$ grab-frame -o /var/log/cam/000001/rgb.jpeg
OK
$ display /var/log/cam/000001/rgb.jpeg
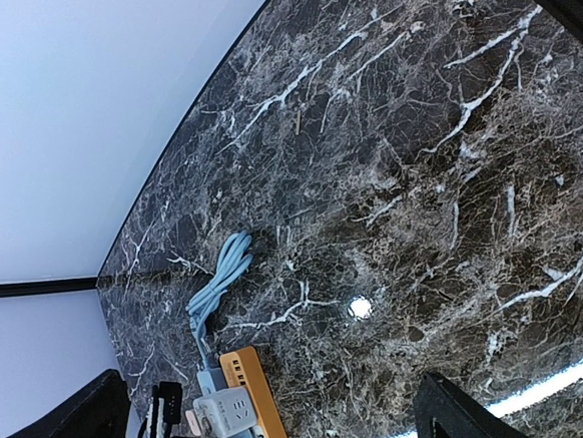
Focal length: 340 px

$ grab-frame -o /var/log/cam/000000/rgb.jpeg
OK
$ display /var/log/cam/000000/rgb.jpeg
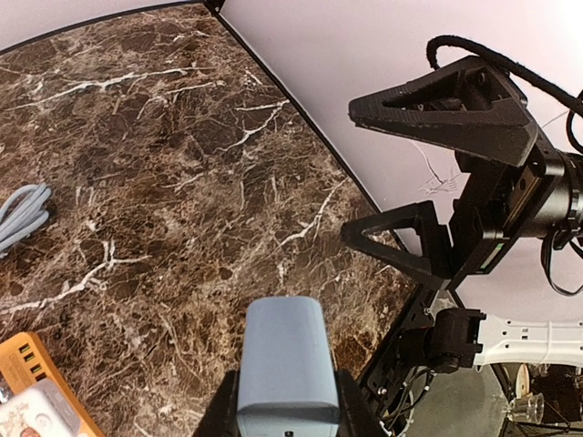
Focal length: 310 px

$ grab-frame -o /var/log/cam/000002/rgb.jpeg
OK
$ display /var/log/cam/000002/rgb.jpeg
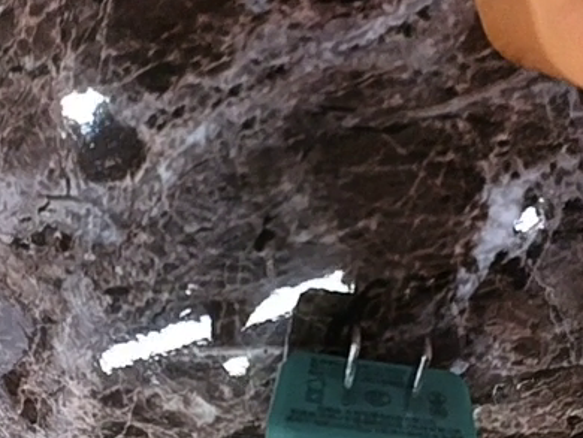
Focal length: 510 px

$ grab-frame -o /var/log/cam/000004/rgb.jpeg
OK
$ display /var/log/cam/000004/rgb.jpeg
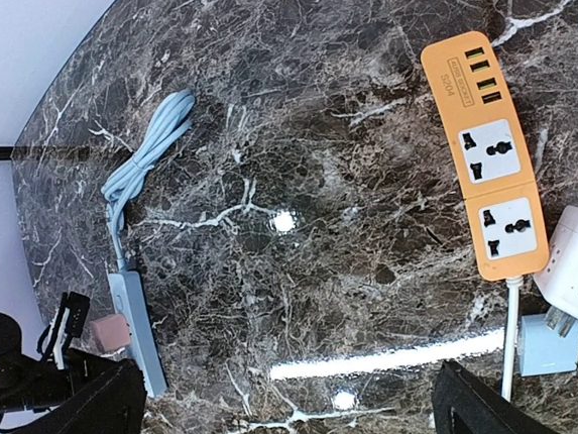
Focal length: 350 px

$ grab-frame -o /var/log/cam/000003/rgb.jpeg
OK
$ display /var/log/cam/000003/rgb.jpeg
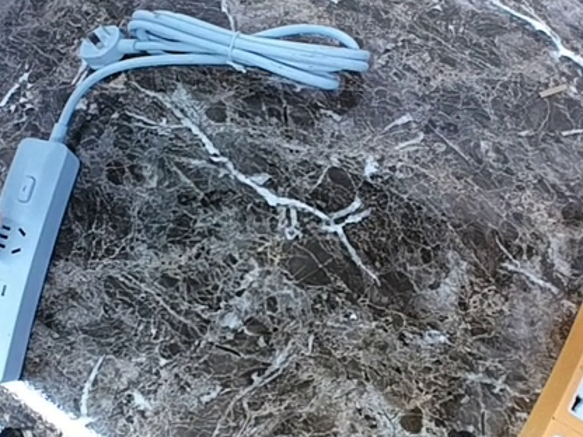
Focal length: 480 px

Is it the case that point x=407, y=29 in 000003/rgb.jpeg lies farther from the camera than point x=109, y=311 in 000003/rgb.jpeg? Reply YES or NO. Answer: YES
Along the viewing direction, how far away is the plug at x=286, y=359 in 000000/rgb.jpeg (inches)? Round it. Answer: approximately 3 inches
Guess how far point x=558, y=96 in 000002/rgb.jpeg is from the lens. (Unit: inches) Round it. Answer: approximately 3 inches
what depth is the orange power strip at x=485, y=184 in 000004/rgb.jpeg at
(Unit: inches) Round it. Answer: approximately 7 inches
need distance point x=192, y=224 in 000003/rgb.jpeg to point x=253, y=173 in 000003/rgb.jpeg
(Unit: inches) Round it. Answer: approximately 2 inches
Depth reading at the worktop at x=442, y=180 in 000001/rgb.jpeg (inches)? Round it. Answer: approximately 12 inches
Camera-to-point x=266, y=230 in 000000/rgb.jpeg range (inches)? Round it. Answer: approximately 17 inches
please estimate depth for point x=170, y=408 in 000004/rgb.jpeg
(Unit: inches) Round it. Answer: approximately 17 inches
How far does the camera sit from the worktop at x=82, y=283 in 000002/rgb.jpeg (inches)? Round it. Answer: approximately 4 inches
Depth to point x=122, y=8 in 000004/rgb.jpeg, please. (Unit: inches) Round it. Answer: approximately 16 inches
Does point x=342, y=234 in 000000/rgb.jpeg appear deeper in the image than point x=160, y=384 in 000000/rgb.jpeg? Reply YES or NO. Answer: NO
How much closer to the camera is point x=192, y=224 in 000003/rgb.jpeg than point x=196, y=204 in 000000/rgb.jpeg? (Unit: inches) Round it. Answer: 3 inches
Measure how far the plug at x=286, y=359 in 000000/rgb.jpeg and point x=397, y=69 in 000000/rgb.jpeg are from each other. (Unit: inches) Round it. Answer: approximately 20 inches
